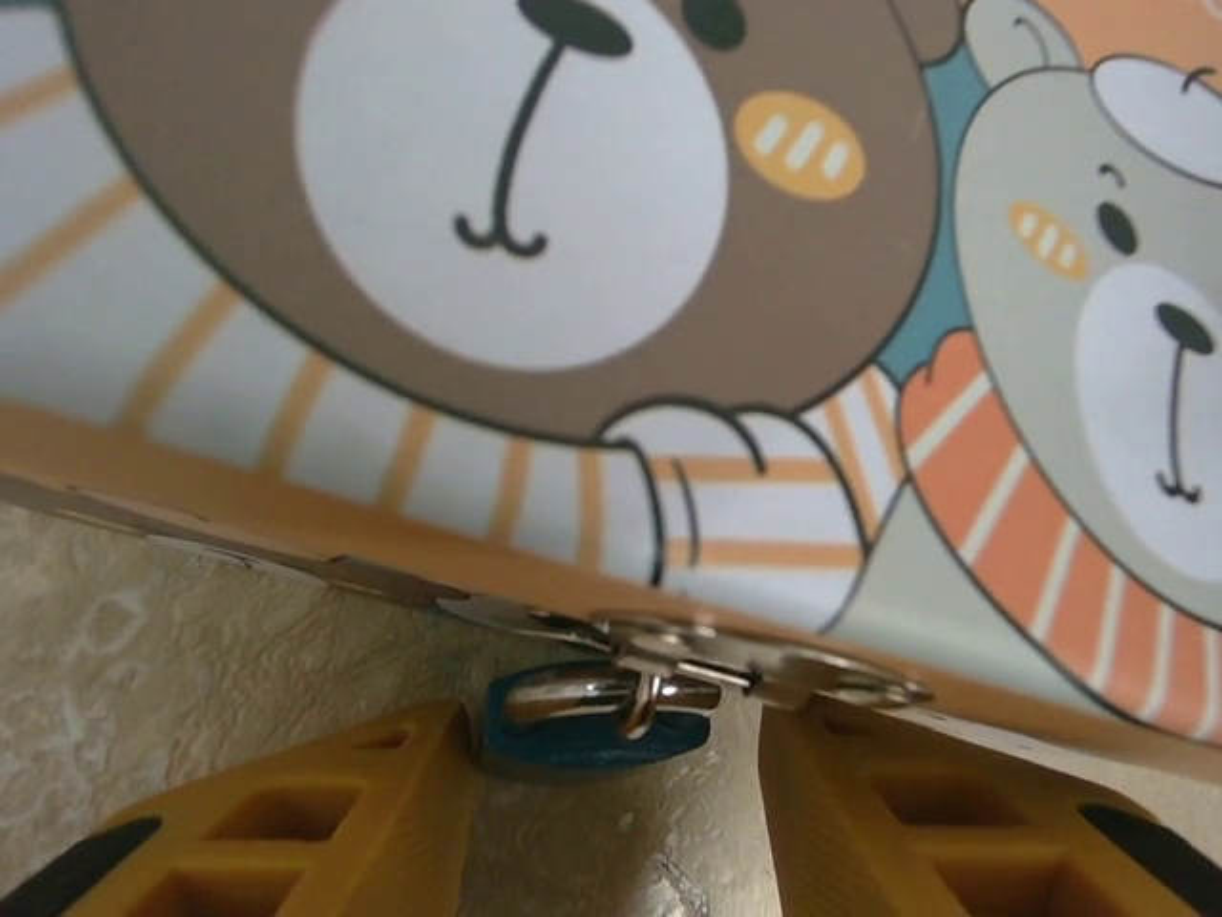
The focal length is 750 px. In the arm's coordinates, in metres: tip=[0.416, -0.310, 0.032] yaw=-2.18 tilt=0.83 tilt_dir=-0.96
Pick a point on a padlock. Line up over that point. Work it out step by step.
Padlock: pixel (558, 742)
Going straight down, the gripper lands at: (609, 725)
Error right in the picture ≈ -0.009 m
Error up in the picture ≈ -0.001 m
Picture right, in the arm's axes = (cos(yaw), sin(yaw)) = (cos(-2.18), sin(-2.18)) = (-0.572, -0.820)
Picture up, in the arm's axes = (-sin(yaw), cos(yaw)) = (0.820, -0.572)
Move = error right · picture right + error up · picture up = -0.009 · (-0.572, -0.820) + (-0.001) · (0.820, -0.572) = (0.004, 0.008) m
Goal = tip + move = (0.416, -0.310) + (0.004, 0.008) = (0.420, -0.302) m
Distance to move = √(0.004² + 0.008²) = 0.009 m
Already lined up (within 0.02 m)? 0.009 < 0.02, so yes
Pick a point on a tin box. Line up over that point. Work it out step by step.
Tin box: pixel (573, 287)
Going straight down, the gripper lands at: (609, 725)
Error right in the picture ≈ -0.024 m
Error up in the picture ≈ 0.025 m
Picture right, in the arm's axes = (cos(yaw), sin(yaw)) = (cos(-2.18), sin(-2.18)) = (-0.572, -0.820)
Picture up, in the arm's axes = (-sin(yaw), cos(yaw)) = (0.820, -0.572)
Move = error right · picture right + error up · picture up = -0.024 · (-0.572, -0.820) + 0.025 · (0.820, -0.572) = (0.034, 0.005) m
Goal = tip + move = (0.416, -0.310) + (0.034, 0.005) = (0.450, -0.305) m
Distance to move = √(0.034² + 0.005²) = 0.034 m
Already lined up (within 0.02 m)? 0.034 ≥ 0.02, so no
